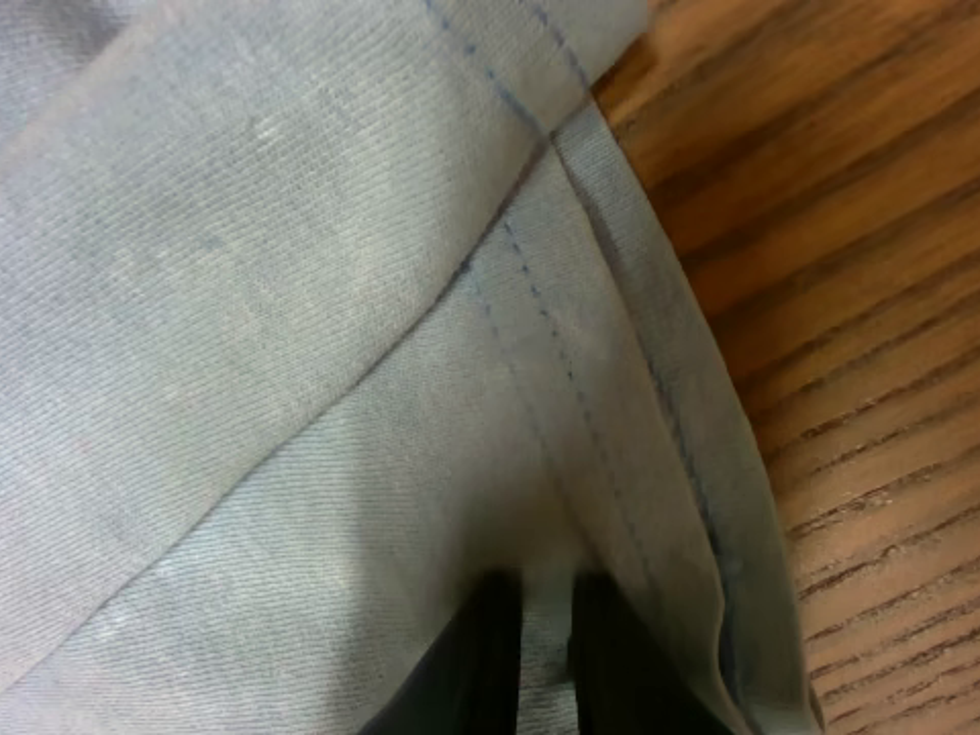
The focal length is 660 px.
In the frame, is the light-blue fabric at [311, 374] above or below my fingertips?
Above

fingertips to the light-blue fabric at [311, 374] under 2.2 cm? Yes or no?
No

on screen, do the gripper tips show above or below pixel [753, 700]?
Above

